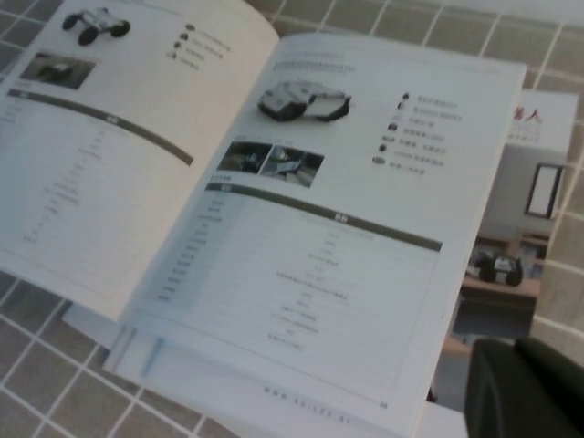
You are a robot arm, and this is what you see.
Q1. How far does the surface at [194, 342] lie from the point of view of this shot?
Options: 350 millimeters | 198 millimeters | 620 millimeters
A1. 350 millimeters

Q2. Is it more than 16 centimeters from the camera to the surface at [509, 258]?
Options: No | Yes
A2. Yes

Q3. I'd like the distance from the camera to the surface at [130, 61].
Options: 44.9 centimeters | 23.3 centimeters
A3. 44.9 centimeters

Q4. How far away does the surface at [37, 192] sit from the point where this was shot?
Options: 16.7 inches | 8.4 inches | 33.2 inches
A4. 16.7 inches

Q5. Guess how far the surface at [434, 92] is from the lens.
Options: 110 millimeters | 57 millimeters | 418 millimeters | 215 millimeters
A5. 418 millimeters

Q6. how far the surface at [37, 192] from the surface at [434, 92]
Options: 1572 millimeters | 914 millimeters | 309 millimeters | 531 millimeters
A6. 309 millimeters

